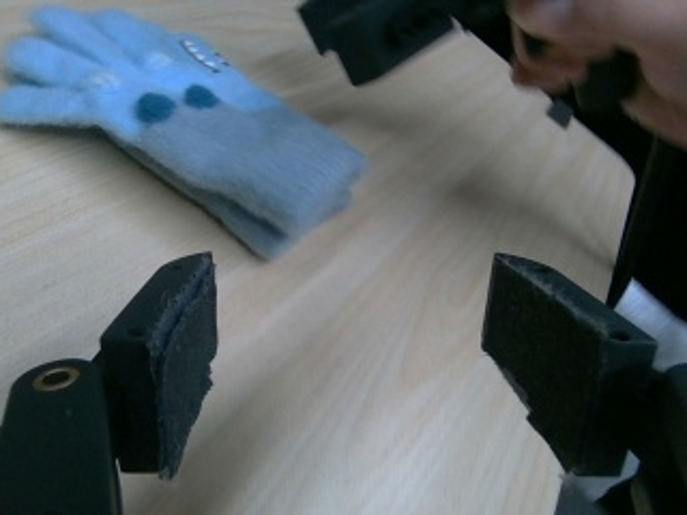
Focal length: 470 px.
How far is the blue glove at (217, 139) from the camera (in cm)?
17.4
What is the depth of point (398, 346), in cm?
17.7
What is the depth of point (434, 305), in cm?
19.8
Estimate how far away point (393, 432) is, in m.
0.15
